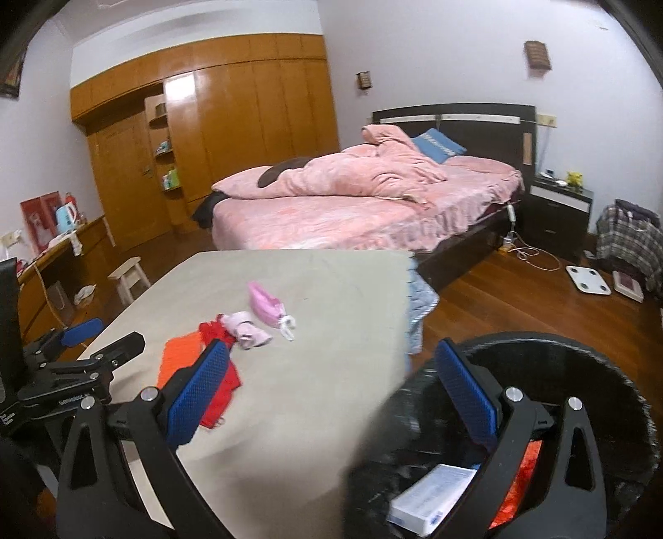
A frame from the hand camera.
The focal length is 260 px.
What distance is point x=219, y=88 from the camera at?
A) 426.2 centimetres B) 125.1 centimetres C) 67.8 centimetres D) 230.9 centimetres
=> D
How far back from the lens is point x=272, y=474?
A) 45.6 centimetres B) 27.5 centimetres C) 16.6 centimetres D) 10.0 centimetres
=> C
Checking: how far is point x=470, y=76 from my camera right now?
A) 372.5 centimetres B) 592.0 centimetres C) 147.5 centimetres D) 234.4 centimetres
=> C
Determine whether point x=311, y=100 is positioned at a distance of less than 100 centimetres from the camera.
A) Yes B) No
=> B
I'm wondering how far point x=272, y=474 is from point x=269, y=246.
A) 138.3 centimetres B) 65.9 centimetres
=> B
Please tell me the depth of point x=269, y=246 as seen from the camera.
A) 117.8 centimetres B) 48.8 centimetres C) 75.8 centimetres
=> C
